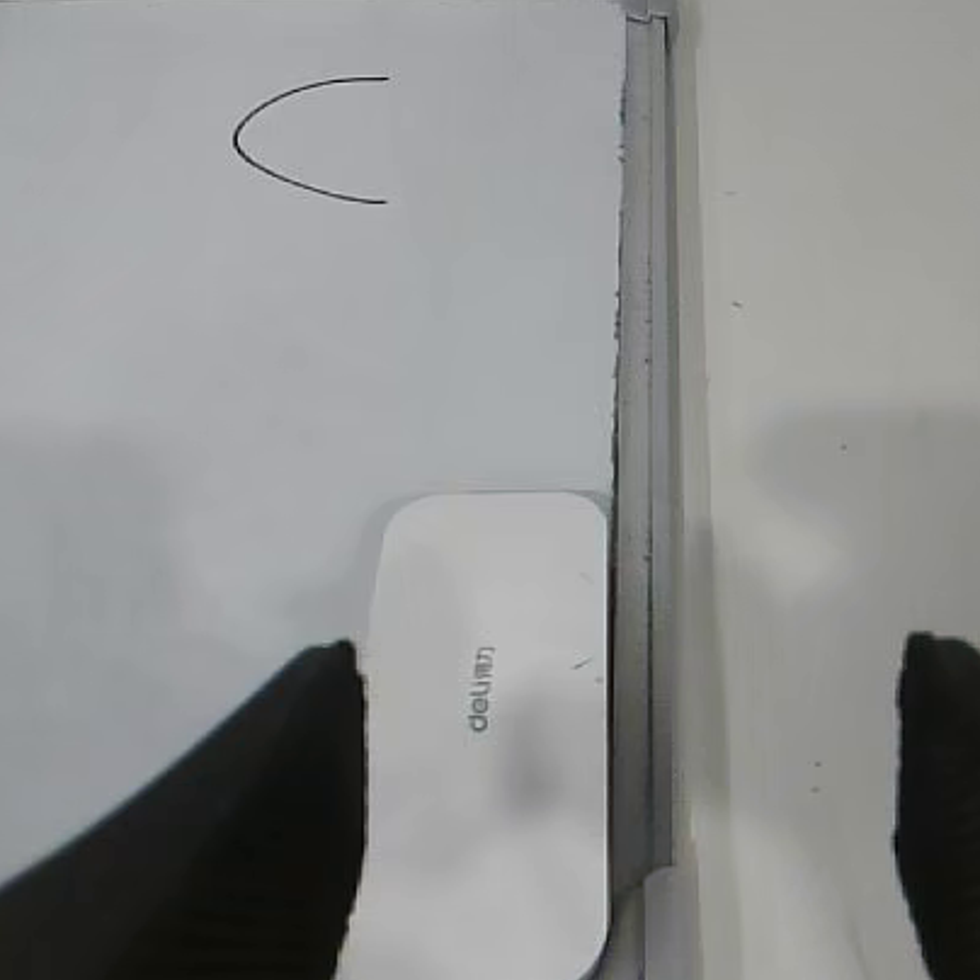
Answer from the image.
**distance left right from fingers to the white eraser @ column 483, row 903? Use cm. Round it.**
3 cm left

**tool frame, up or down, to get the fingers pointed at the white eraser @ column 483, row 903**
down

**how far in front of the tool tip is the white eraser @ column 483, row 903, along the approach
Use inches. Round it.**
4 in

